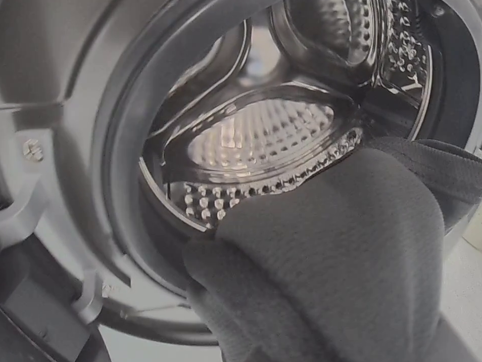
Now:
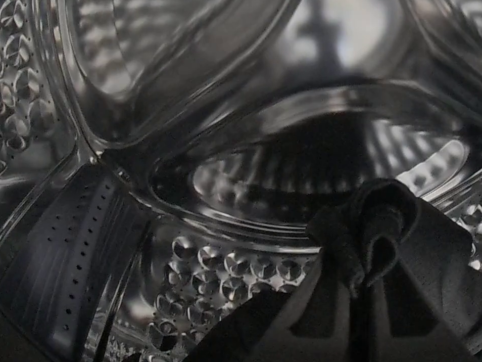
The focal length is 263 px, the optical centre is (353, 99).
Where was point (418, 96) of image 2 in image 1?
[298, 88]
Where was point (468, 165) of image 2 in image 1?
[338, 118]
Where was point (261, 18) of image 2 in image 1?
[223, 66]
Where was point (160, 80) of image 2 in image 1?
[173, 99]
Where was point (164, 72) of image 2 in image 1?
[176, 95]
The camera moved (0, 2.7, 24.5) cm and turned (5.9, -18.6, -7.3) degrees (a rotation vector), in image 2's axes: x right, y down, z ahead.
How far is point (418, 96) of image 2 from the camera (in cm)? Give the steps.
In image 1: (298, 88)
Lens distortion: small
Corrected for the turn = (298, 88) rotated by (-5.9, 18.6, 7.3) degrees = (384, 114)
Shift in x = 384 - 418 = -34 px
Pixels from centre = 384 - 353 = 31 px
Depth = (focal length * move right - pixels from centre * move ahead) / shift = (263 * 0 - 31 * 24.5) / (-34) = (0 - 759.5) / (-34) = -759.5 / (-34) = 22.3 cm
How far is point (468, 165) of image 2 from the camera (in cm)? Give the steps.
In image 1: (338, 118)
Lens distortion: too large to triangulate
Depth ~ 29.0 cm
